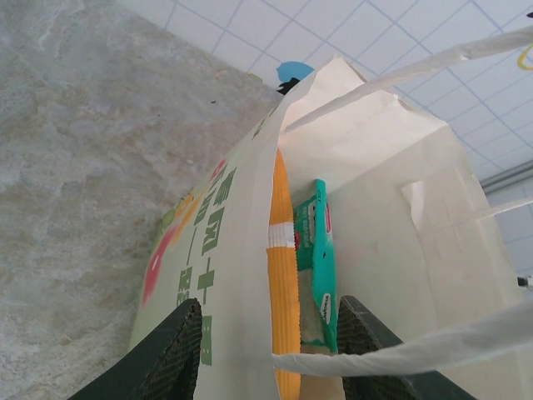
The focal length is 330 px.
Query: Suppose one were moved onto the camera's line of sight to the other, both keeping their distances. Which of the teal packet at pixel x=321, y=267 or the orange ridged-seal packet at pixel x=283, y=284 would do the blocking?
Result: the orange ridged-seal packet
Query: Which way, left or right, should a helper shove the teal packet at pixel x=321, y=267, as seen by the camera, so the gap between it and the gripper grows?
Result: right
